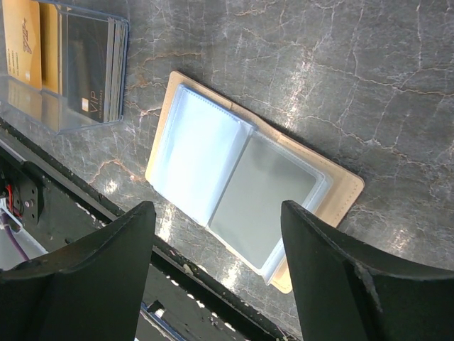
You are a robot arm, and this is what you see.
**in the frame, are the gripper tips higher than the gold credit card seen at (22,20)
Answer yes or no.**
No.

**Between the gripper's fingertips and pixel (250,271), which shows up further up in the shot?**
In the shot, the gripper's fingertips appear further up.

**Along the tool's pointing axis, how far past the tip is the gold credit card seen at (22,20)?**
Roughly 237 millimetres ahead of the tips.

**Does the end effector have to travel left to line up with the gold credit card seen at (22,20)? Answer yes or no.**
yes

